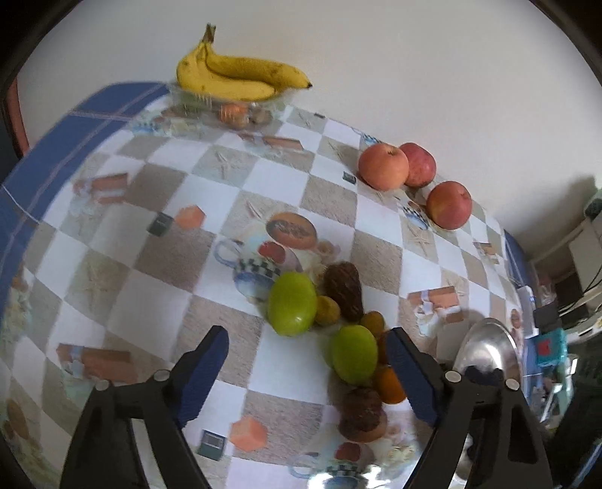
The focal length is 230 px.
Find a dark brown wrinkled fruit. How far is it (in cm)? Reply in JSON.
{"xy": [341, 277], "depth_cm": 19.5}
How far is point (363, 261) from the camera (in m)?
0.242
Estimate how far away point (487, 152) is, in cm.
32.0
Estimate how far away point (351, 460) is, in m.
0.148
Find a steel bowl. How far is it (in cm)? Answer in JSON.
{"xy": [488, 347], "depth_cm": 24.9}
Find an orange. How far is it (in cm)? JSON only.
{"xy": [387, 386], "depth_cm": 16.6}
